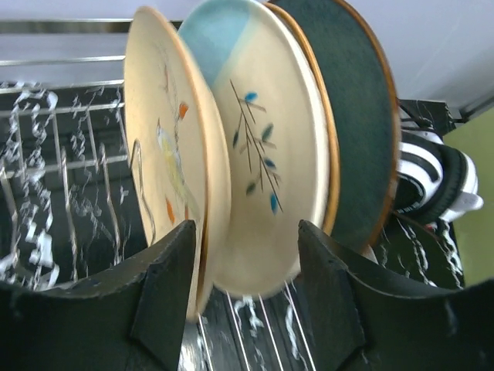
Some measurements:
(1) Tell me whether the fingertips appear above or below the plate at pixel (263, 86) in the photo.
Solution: In the photo, the fingertips are below the plate at pixel (263, 86).
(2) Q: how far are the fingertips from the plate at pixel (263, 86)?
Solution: 7.8 cm in a straight line.
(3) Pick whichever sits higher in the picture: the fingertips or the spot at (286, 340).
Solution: The fingertips are higher in the picture.
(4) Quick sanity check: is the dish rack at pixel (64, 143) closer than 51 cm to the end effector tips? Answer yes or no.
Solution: yes
